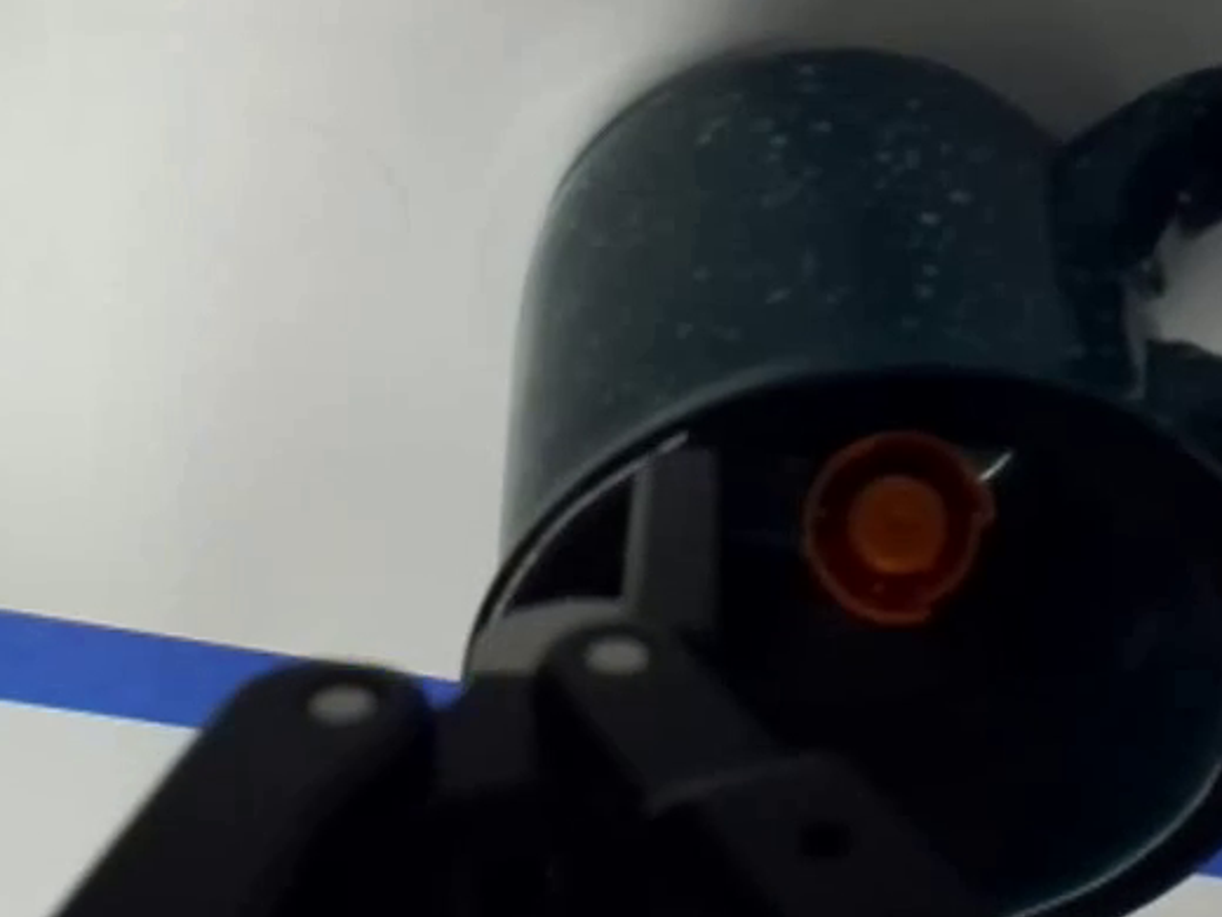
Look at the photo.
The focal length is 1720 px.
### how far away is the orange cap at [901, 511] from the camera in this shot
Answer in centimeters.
17.5

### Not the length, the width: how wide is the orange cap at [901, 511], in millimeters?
20

